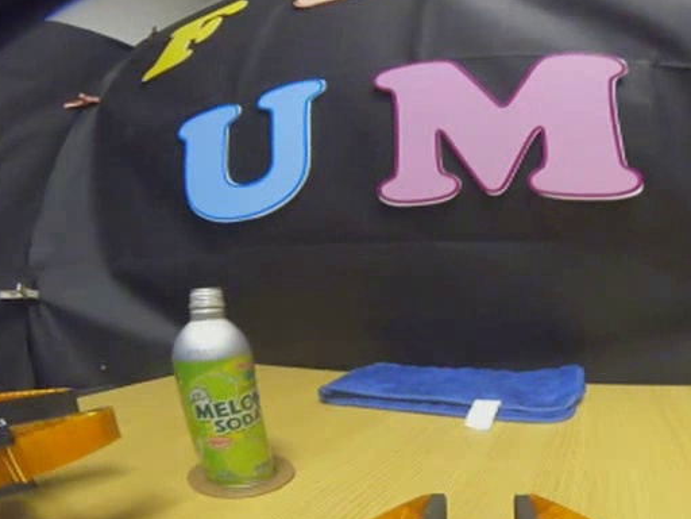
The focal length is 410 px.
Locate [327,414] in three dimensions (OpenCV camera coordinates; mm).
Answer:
(-29, 204, 459)

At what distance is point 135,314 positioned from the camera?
0.704 meters

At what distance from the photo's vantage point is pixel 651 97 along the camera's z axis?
39.4 cm

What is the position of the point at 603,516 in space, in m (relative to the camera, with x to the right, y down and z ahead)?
(0.154, 0.179, 0.167)

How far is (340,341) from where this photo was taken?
0.659 meters

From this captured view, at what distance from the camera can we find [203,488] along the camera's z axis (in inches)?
10.57

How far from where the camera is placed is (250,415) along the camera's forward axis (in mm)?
286

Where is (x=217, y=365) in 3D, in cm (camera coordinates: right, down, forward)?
(-9.6, 7.7, 27.4)

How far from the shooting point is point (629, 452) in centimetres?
25.6

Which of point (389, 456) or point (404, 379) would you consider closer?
point (389, 456)

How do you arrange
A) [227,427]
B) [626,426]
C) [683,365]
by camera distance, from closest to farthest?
[227,427] → [626,426] → [683,365]

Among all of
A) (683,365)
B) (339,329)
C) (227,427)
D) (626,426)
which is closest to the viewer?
(227,427)

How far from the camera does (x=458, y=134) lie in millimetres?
522

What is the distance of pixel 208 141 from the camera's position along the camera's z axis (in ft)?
2.193

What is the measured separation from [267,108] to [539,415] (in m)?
0.676

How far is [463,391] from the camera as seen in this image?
1.556 ft

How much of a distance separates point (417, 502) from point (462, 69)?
0.578 metres

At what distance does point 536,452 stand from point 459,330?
0.920 feet

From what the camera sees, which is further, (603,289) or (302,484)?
(603,289)

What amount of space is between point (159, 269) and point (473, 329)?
0.571 meters

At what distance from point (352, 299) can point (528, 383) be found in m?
0.298

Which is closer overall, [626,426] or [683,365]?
[626,426]

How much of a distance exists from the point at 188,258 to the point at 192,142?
24.3 centimetres
